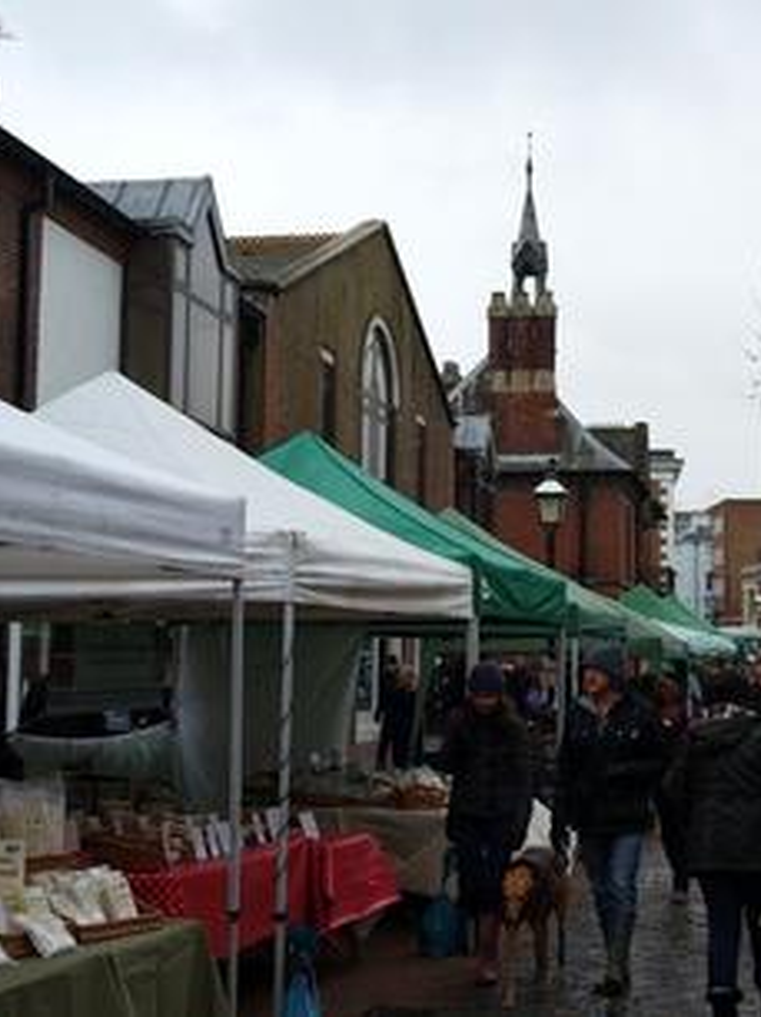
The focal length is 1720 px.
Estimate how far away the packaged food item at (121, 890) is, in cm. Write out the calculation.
Edges: (106, 866), (123, 921)
Real size ≈ 22.0 cm
Size in the image = √((123 - 106)² + (921 - 866)²) = 58 px
Depth = focal length × real size / size in the image = 1720 × 22.0 / 58 = 652.4 cm
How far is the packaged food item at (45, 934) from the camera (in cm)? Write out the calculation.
Edges: (14, 915), (76, 945)
Real size ≈ 23.5 cm
Size in the image = √((76 - 14)² + (945 - 915)²) = 69 px
Depth = focal length × real size / size in the image = 1720 × 23.5 / 69 = 585.8 cm
